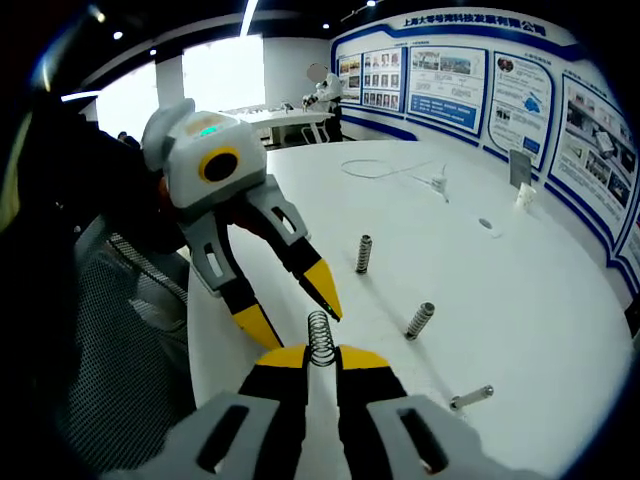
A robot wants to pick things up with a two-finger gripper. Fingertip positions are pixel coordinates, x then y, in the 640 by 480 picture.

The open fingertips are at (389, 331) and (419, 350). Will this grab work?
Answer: No

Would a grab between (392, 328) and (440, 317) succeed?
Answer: Yes

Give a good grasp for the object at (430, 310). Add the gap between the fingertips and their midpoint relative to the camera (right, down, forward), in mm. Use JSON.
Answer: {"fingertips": [[404, 313], [431, 332]], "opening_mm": 37, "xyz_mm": [98, 78, 192]}

